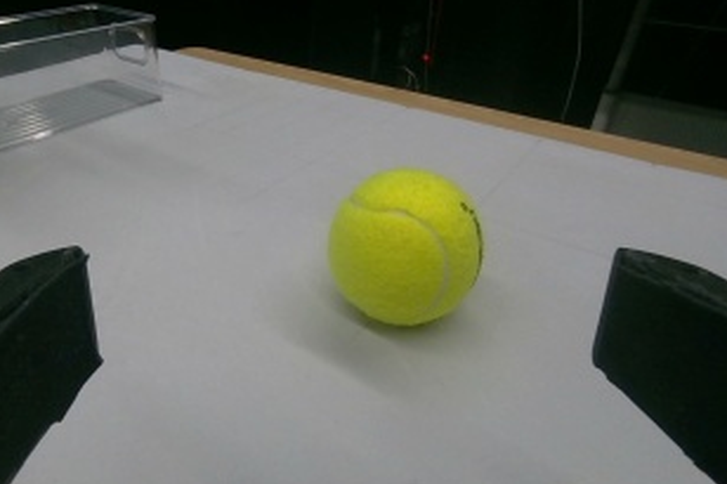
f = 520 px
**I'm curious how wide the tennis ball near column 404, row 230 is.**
approximately 60 mm

